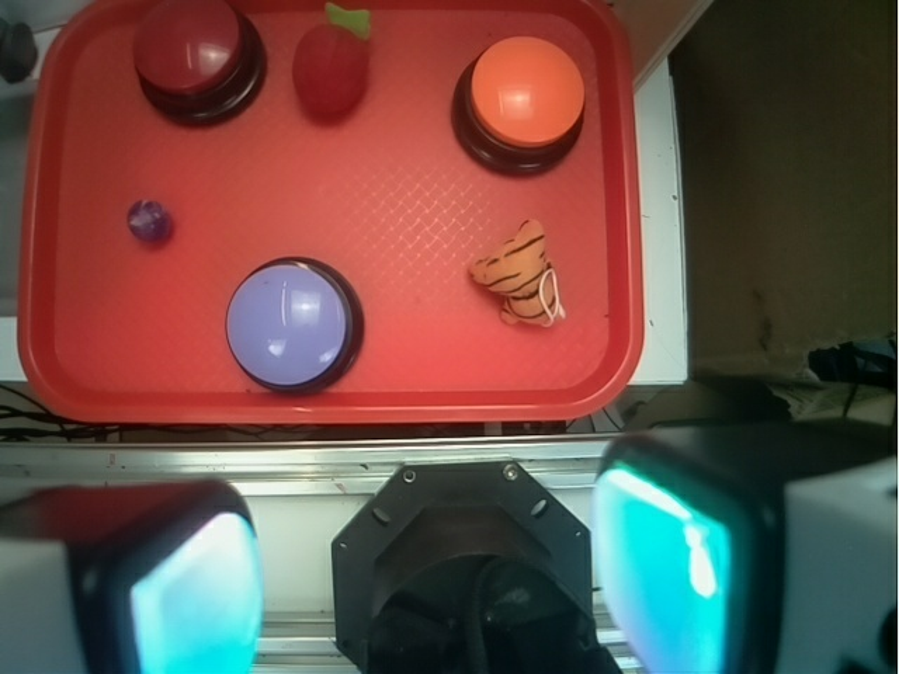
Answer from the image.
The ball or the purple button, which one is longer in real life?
the purple button

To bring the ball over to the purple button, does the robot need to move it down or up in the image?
down

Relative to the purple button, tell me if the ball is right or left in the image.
left

